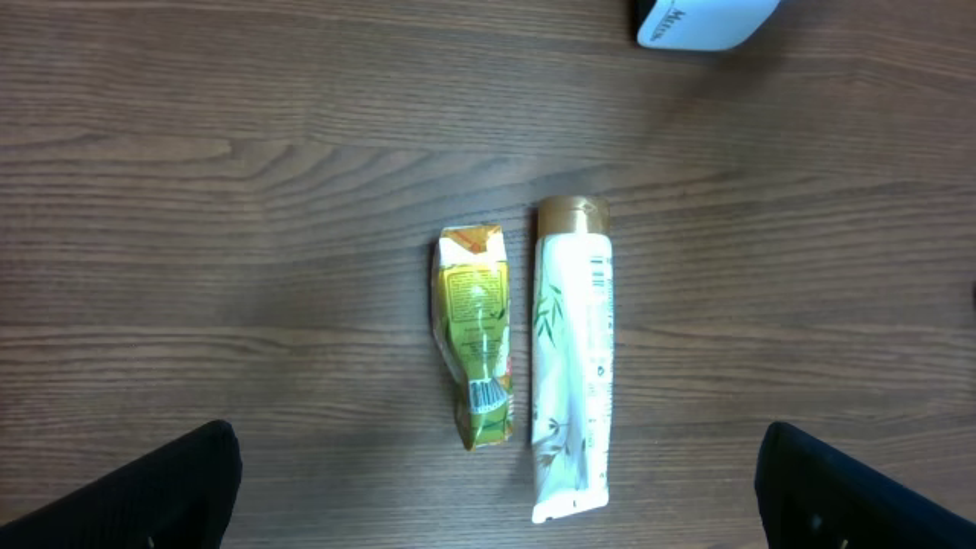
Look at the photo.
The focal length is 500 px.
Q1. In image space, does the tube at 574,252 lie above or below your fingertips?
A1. above

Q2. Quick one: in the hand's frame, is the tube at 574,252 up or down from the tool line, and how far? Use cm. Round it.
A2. 5 down

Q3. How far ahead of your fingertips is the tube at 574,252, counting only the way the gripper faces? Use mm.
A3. 214

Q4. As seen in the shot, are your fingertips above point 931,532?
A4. yes

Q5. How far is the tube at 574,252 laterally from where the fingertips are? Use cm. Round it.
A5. 5 right

